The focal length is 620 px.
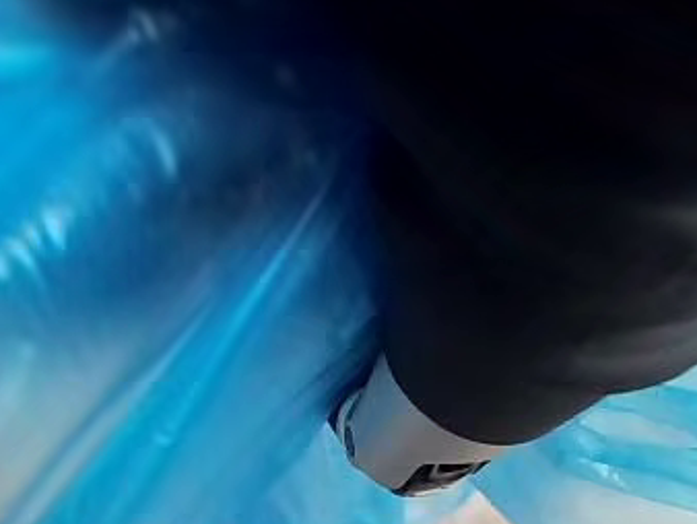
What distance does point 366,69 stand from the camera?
7.8 cm

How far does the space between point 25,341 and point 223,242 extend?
34mm

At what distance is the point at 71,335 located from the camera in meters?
0.102

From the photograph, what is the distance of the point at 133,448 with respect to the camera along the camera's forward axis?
12.1 centimetres

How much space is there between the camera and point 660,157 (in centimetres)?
6.1

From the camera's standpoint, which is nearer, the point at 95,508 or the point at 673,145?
the point at 673,145

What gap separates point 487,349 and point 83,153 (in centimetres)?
6.5

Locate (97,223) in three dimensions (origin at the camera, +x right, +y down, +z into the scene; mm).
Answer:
(-37, -5, 99)

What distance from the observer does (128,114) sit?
3.95 inches

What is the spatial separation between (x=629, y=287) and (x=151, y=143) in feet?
0.236

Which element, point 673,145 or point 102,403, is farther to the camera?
point 102,403

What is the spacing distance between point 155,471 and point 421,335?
0.213 ft

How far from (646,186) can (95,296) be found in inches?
3.13

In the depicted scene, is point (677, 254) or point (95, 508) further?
point (95, 508)

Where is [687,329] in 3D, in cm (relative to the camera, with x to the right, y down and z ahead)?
(4.5, 0.9, 8.0)

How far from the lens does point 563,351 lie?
0.084 meters

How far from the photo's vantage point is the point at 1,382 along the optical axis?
10.3 cm

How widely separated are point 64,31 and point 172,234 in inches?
1.18

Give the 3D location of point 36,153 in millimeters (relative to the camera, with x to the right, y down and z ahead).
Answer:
(-44, -14, 97)

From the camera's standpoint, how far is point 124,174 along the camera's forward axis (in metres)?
0.100

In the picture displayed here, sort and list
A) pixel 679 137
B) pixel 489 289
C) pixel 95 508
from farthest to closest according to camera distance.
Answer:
pixel 95 508 → pixel 489 289 → pixel 679 137

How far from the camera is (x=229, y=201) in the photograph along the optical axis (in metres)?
0.109

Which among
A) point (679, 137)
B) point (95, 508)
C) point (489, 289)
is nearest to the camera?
point (679, 137)
